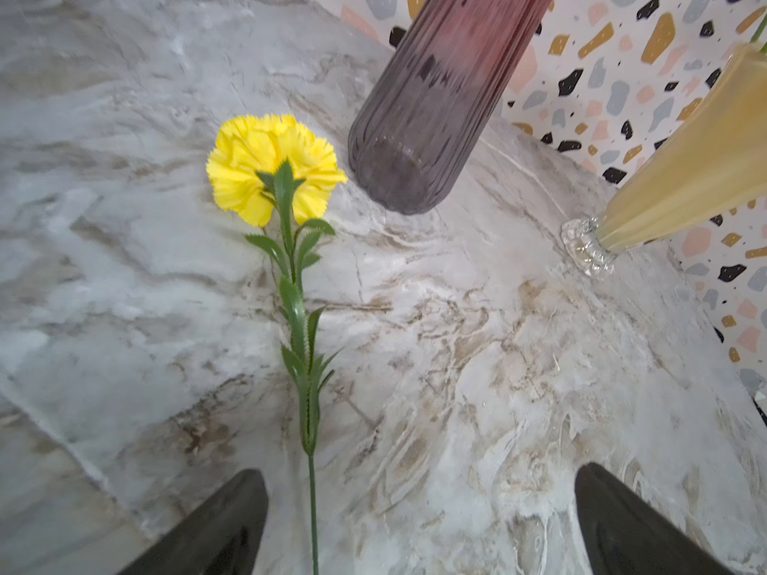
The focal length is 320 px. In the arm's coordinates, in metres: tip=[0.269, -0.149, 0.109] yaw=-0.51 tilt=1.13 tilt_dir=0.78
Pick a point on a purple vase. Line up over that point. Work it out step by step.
Purple vase: at (426, 110)
Where the gripper would land: (322, 500)
Error right in the picture ≈ 0.014 m
Error up in the picture ≈ 0.225 m
Picture right, in the arm's axes = (cos(yaw), sin(yaw)) = (cos(-0.51), sin(-0.51)) = (0.873, -0.488)
Picture up, in the arm's axes = (-sin(yaw), cos(yaw)) = (0.488, 0.873)
Move = error right × picture right + error up × picture up = 0.014 × (0.873, -0.488) + 0.225 × (0.488, 0.873) = (0.122, 0.190) m
New position = tip + move = (0.269, -0.149) + (0.122, 0.190) = (0.391, 0.041) m
Length of the move = √(0.122² + 0.190²) = 0.226 m
Already lined up (within 0.02 m)? 0.226 ≥ 0.02, so no
